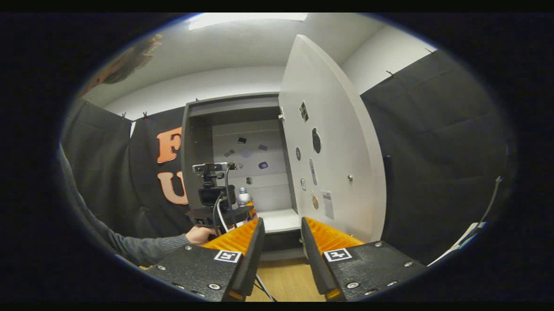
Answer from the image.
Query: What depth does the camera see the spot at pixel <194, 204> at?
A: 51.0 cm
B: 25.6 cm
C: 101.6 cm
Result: A
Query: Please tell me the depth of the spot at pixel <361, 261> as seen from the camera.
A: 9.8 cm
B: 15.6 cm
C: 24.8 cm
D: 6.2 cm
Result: D
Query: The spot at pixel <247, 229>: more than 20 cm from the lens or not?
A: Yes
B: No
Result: B
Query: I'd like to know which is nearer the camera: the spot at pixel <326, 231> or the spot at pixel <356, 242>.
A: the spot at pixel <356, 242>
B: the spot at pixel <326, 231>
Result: A
